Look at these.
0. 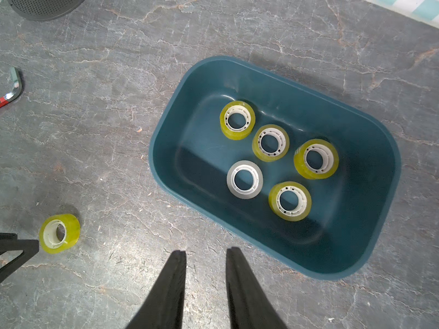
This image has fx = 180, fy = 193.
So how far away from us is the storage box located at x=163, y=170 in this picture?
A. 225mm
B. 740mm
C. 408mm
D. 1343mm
A.
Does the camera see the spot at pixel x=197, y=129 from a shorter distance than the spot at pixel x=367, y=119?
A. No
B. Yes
A.
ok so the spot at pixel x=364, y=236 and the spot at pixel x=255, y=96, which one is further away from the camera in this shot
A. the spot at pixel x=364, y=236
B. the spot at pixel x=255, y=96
B.
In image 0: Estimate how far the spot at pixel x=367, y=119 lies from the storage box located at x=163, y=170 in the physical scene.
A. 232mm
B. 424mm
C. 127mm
A.
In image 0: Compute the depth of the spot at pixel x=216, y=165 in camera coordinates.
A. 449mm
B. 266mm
B.
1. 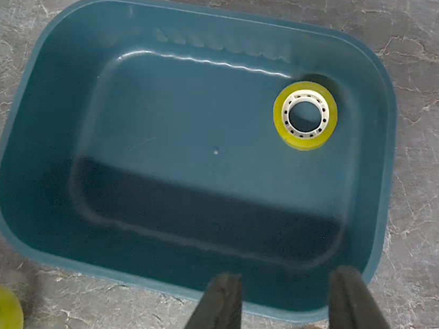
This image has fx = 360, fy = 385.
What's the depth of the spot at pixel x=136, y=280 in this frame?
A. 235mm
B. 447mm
A.
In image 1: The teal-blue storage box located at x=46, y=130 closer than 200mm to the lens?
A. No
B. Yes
A.
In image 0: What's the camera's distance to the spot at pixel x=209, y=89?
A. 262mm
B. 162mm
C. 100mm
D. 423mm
A.
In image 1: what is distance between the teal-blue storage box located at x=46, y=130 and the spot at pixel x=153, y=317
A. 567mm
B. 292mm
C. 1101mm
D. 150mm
D.
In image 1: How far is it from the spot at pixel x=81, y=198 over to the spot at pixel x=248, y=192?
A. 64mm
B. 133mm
B.
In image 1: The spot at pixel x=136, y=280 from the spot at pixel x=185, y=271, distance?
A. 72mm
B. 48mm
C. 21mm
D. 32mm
B.
